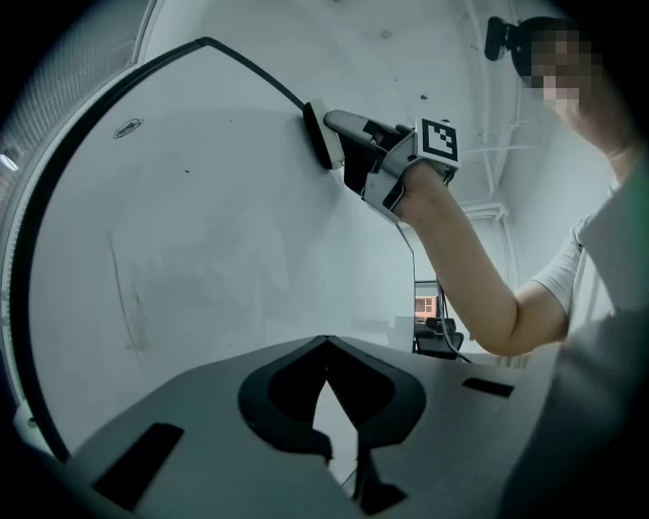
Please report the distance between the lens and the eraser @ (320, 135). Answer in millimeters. Its depth is about 188 mm.
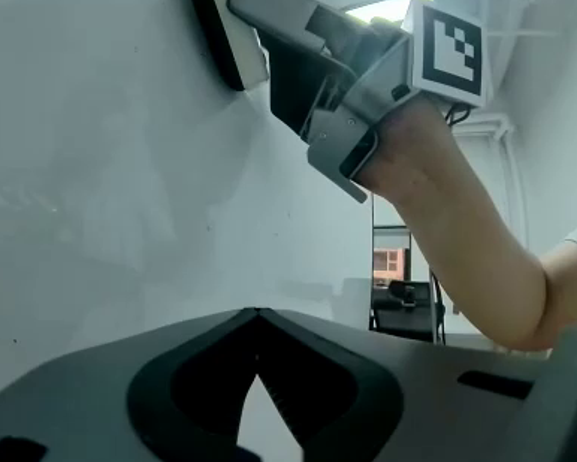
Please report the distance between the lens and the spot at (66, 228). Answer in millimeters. Its depth is about 75 mm.
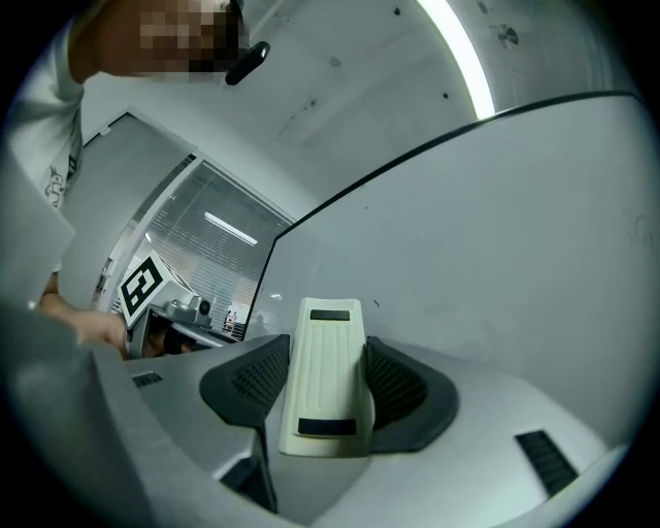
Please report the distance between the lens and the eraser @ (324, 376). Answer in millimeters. Its depth is about 81 mm.
